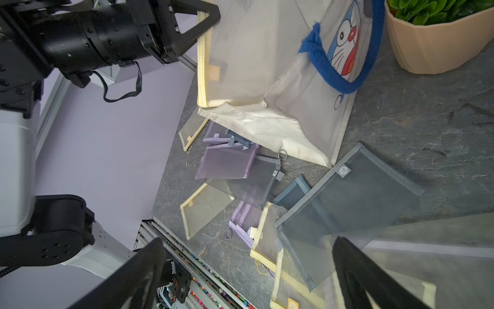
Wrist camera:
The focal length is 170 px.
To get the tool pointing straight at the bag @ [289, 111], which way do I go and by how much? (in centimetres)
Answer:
Right by 5.0 cm; up by 3.1 cm.
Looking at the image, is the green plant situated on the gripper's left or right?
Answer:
Right.
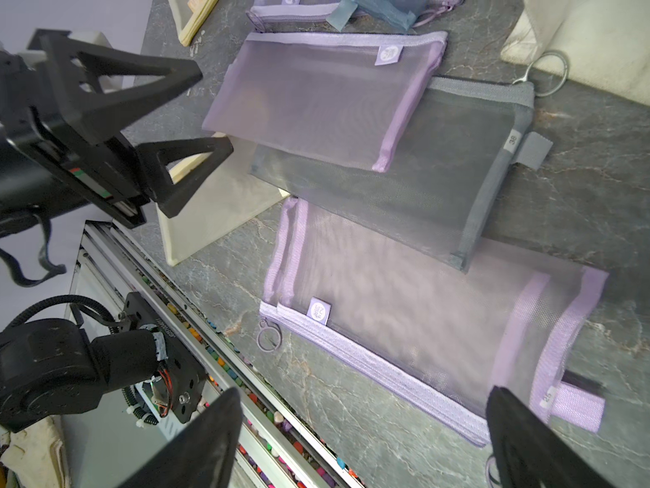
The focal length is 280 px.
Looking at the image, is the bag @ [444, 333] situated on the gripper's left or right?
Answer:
Right.
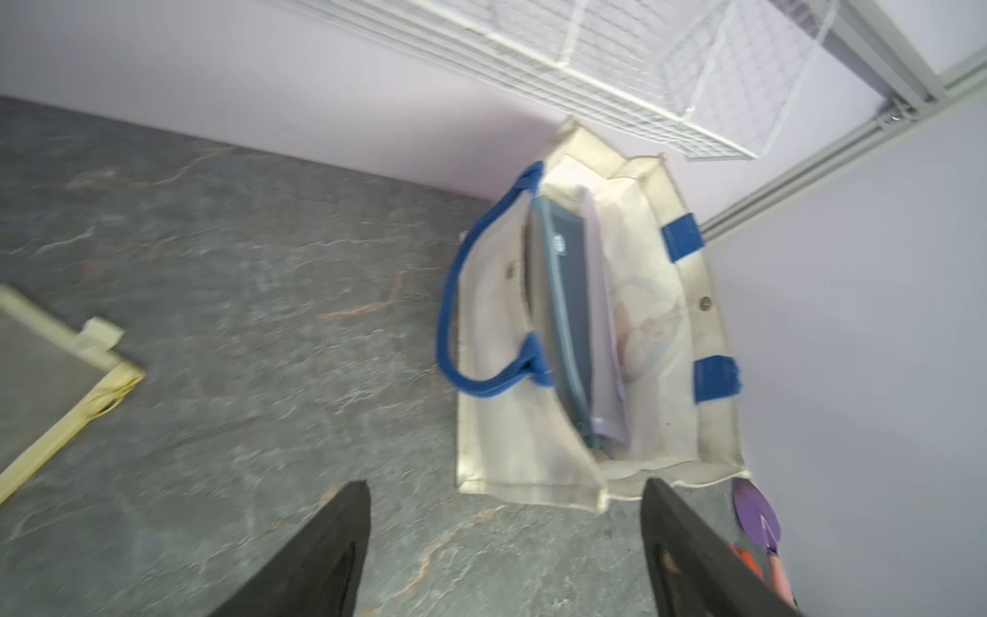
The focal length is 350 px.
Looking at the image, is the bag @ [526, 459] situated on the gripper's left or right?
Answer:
Right.
